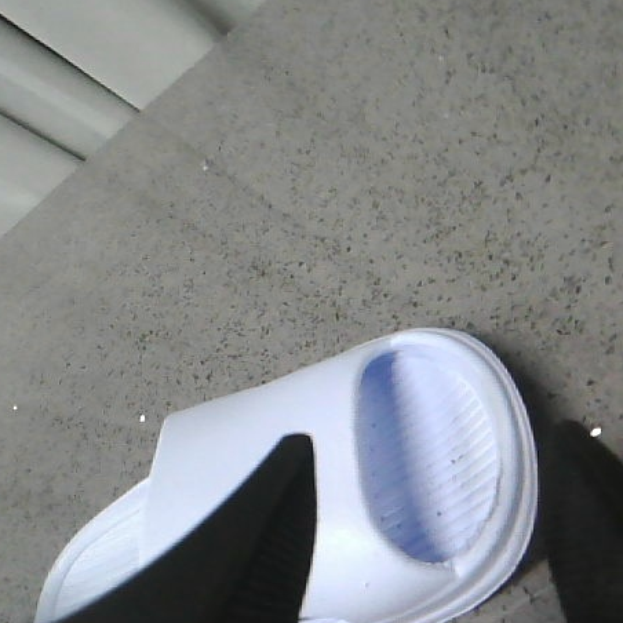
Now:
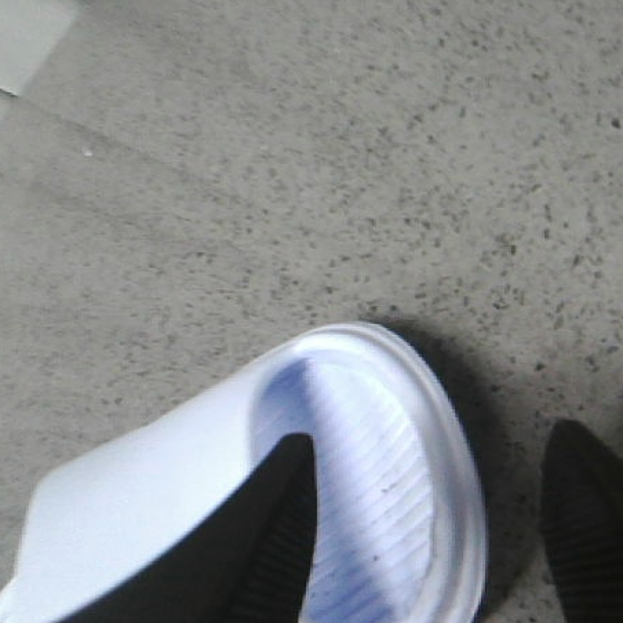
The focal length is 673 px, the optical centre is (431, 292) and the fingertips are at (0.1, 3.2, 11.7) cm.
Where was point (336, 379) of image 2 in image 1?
[422, 370]
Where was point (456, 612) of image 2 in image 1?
[507, 555]
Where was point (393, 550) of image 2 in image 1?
[456, 507]
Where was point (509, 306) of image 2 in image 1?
[569, 333]
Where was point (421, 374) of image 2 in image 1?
[499, 371]
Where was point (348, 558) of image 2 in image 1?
[414, 513]
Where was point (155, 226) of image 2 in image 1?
[261, 236]
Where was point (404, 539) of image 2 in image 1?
[467, 498]
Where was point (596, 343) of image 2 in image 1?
out of view
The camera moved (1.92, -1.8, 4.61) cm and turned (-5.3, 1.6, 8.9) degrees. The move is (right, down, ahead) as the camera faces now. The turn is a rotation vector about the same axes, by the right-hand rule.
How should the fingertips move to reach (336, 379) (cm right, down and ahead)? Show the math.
In image 1: (422, 370)
Lens distortion: small
Corrected for the turn = (422, 370) rotated by (5.3, -1.6, -8.9) degrees = (411, 310)
Parallax in x = 411 - 336 = 75 px
Pixels from centre = 411 - 431 = -20 px
Depth = (focal length × move right - pixels from centre × move ahead) / parallax = (673 × 1.92 - (-20) × 4.61) / 75 = (1292.16 - (-92.2)) / 75 = 1384.36 / 75 = 18.5 cm
Right of the camera = (x - centre x) × depth / focal length = (336 - 431) × 18.5 / 673 = -2.6 cm
Down from the camera = (y - centre y) × depth / focal length = (379 - 292) × 18.5 / 673 = 2.4 cm
From the fingertips = (right, down, depth) - fingertips = (-2.6, 2.4, 18.5) - (0.1, 3.2, 11.7) = (-2.7, -0.8, 6.8) cm
If I closed now, would that point be between the fingertips? no
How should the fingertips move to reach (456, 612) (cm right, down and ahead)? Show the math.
In image 1: (507, 555)
Lens distortion: small
Corrected for the turn = (507, 555) rotated by (5.3, -1.6, -8.9) degrees = (520, 472)
Parallax in y = 472 - 612 = -140 px
Pixels from centre = 472 - 292 = 180 px
Depth = (focal length × move down - pixels from centre × move ahead) / parallax = (673 × (-1.8) - 180 × 4.61) / (-140) = (-1211.4 - 829.8) / (-140) = -2041.2 / (-140) = 14.6 cm
Right of the camera = (x - centre x) × depth / focal length = (456 - 431) × 14.6 / 673 = 0.5 cm
Down from the camera = (y - centre y) × depth / focal length = (612 - 292) × 14.6 / 673 = 6.9 cm
From the fingertips = (right, down, depth) - fingertips = (0.5, 6.9, 14.6) - (0.1, 3.2, 11.7) = (0.4, 3.7, 2.9) cm
If I closed now, would that point be between the fingertips? no
